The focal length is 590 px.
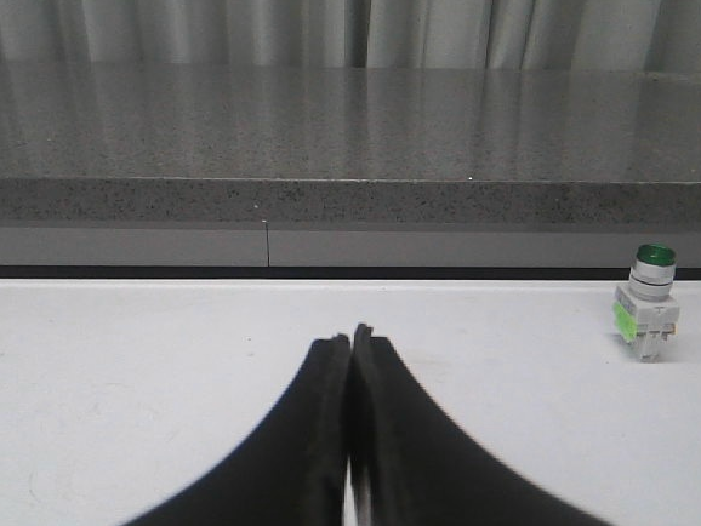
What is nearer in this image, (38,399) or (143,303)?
(38,399)

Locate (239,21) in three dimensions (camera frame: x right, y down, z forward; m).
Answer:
(-0.197, -0.430, 1.045)

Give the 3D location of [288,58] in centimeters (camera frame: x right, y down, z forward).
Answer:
(-11.4, -37.4, 107.6)

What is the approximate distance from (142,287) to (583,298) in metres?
0.383

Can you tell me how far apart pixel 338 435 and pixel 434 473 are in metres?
0.020

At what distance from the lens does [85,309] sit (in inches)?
19.31

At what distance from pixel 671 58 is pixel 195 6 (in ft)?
2.875

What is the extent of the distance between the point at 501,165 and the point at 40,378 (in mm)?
405

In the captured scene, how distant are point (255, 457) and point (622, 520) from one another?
0.994ft

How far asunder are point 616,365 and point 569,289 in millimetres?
110

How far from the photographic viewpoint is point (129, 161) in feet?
1.748

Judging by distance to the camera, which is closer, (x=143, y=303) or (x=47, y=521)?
(x=47, y=521)

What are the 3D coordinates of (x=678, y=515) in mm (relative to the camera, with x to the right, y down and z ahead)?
(171, 132, 318)

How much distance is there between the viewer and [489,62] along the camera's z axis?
107.8cm

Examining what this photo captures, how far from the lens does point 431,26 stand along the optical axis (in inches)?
41.11

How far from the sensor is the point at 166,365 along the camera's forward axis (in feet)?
1.394

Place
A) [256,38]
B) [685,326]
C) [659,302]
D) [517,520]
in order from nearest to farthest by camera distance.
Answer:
[517,520] < [659,302] < [685,326] < [256,38]

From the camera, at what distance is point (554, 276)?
1.795ft

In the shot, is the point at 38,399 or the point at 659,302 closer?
the point at 38,399

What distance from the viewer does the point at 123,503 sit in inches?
12.60

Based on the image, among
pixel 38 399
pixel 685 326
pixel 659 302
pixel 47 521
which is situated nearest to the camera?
pixel 47 521

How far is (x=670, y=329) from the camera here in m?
0.423

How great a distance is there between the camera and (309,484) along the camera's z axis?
7.1cm
